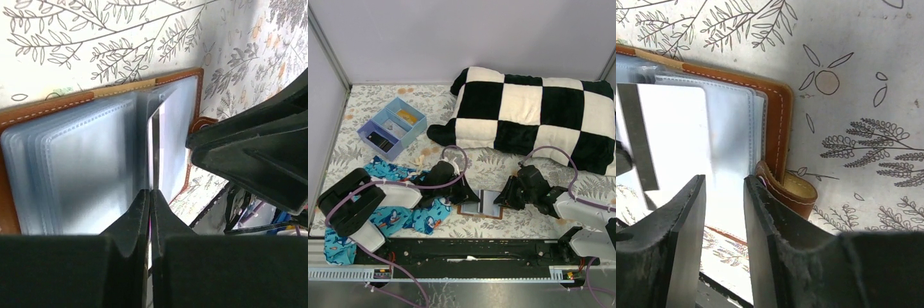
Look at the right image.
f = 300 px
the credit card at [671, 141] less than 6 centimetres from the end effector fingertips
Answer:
yes
